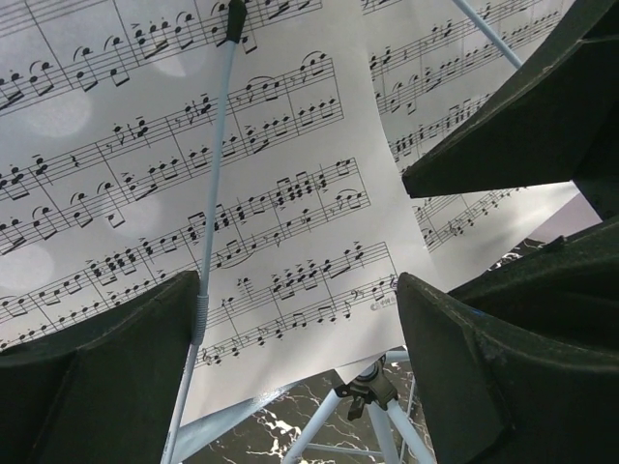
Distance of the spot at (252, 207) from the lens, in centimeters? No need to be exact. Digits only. 15
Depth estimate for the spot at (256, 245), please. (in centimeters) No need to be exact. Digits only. 16
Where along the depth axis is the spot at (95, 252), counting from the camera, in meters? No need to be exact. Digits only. 0.13
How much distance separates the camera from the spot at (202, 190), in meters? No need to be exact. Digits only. 0.14
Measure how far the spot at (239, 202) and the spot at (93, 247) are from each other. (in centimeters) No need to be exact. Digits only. 5
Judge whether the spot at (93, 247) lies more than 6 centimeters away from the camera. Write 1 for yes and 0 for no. 1
